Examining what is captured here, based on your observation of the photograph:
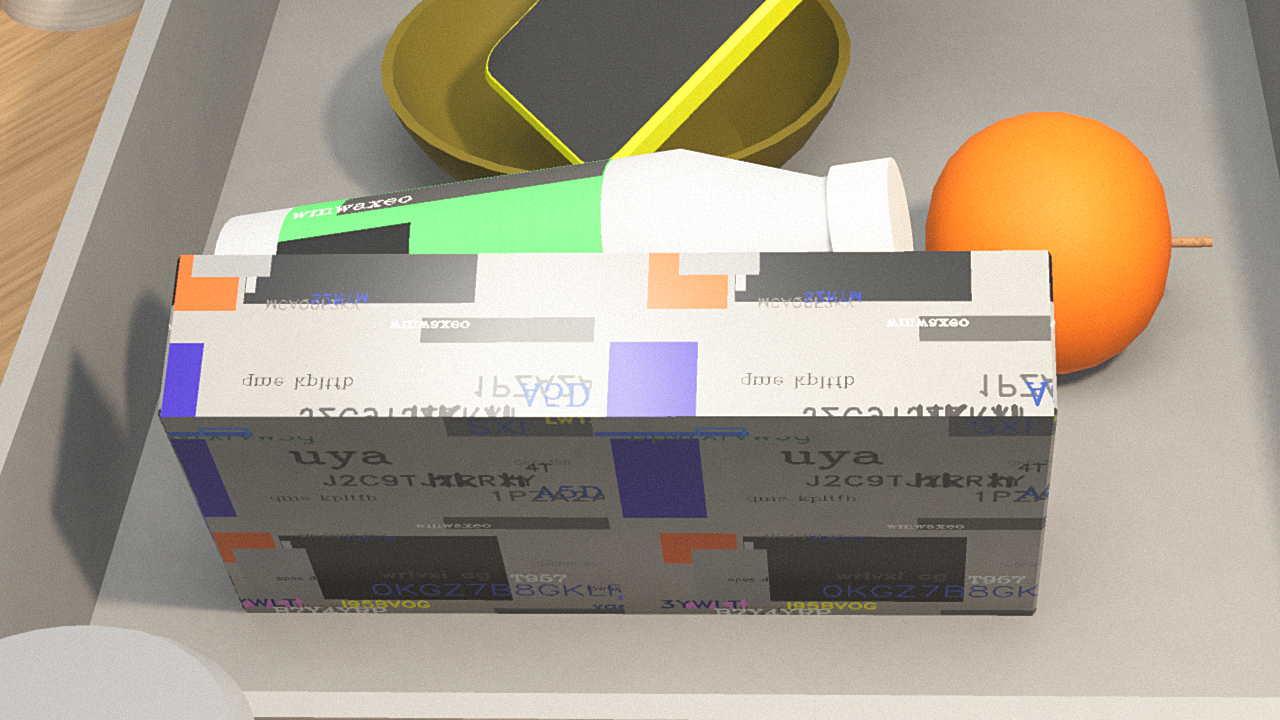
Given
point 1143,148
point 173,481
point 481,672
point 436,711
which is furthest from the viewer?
point 1143,148

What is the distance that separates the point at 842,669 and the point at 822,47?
0.218 metres

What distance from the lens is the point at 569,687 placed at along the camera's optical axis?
2.198 feet

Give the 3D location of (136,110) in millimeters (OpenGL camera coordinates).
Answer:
(-122, 60, -740)

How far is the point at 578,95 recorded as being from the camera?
0.774m

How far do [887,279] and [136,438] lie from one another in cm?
21.4

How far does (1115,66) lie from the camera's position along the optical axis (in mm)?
866

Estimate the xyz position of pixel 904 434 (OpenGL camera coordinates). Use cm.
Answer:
(5.3, -1.5, -60.7)

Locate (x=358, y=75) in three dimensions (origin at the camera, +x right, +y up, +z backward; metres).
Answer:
(-0.081, 0.082, -0.882)

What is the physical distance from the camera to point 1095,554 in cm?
69.7

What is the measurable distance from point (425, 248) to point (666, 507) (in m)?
0.081

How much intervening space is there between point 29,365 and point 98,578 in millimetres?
70

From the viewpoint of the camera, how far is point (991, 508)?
0.635 m

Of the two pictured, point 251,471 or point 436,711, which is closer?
point 436,711

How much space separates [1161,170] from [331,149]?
0.749 ft

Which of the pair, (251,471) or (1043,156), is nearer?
(251,471)

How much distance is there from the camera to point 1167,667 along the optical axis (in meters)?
0.666

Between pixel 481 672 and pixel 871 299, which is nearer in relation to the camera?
pixel 871 299

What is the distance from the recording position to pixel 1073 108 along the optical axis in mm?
849

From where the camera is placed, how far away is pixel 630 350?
0.612m

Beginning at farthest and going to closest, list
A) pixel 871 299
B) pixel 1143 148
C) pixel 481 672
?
pixel 1143 148 > pixel 481 672 > pixel 871 299

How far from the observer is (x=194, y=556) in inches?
28.03

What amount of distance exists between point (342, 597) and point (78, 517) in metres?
0.062
